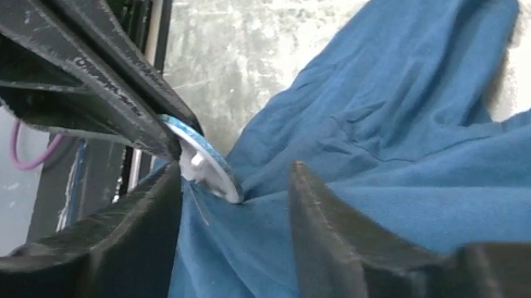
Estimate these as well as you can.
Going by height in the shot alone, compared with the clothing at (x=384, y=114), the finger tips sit lower.
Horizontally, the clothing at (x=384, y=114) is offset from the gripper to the right.
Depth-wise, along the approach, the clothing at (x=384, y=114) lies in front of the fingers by 8 cm.
